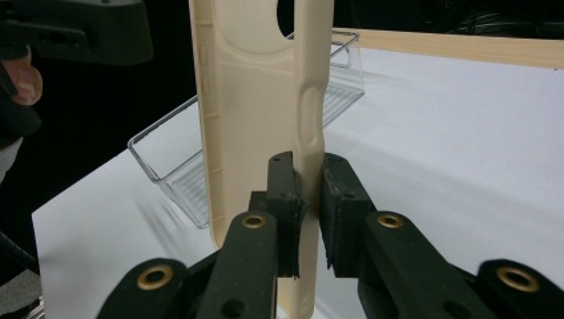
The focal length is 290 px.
From where this photo was taken, how far away is point x=440, y=51?
Answer: Looks like 40.4 cm.
Measure the straight-line distance from point x=71, y=13 to point x=440, y=51.
Answer: roughly 43.9 cm
Okay, point x=71, y=13 versus point x=539, y=162: which one's closer to the camera?
Answer: Should be point x=71, y=13.
What is the depth value of point x=472, y=177?
Answer: 22.8 cm.
Which of point x=160, y=136 and point x=201, y=75 is at the greater distance from the camera?
Answer: Point x=160, y=136, I'd say.
